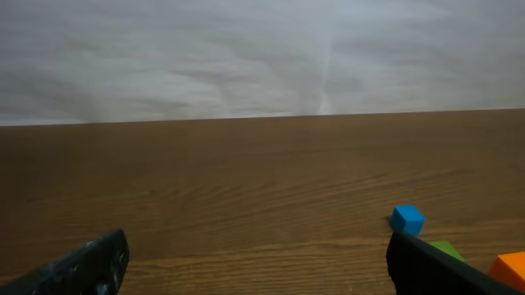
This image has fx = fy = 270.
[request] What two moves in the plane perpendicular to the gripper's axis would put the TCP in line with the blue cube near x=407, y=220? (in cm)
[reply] right 17.0, down 14.6
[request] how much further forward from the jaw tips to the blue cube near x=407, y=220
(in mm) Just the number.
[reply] 187
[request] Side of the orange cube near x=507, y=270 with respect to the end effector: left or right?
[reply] right
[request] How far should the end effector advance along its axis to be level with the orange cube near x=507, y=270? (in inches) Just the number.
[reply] 3.6
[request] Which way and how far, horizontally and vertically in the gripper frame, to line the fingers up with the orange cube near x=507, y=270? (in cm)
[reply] right 20.0, down 11.2
